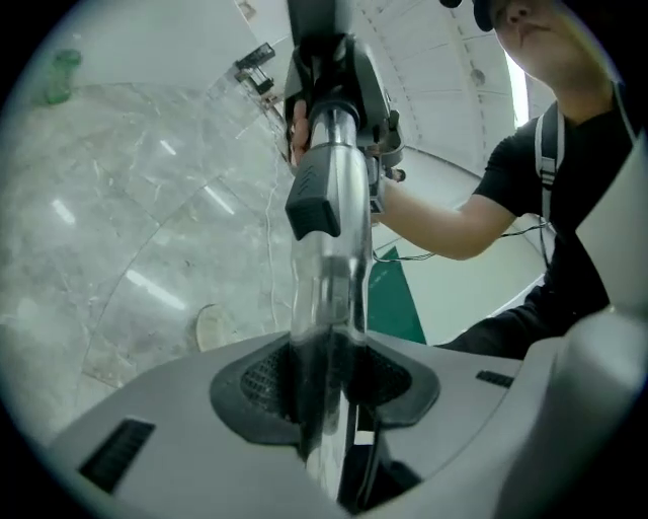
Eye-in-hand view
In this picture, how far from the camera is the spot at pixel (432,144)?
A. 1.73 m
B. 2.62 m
B
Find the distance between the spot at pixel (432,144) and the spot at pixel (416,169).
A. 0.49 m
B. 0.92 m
B
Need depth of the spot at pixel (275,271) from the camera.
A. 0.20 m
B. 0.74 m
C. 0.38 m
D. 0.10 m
B
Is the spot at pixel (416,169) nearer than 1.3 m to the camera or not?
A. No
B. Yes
A
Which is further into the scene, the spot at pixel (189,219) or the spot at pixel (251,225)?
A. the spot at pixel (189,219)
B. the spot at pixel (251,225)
B
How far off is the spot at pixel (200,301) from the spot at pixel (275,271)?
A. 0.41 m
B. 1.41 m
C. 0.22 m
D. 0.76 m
A
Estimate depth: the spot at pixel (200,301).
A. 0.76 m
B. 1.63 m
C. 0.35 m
C
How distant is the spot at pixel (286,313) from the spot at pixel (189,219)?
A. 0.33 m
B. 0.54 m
B
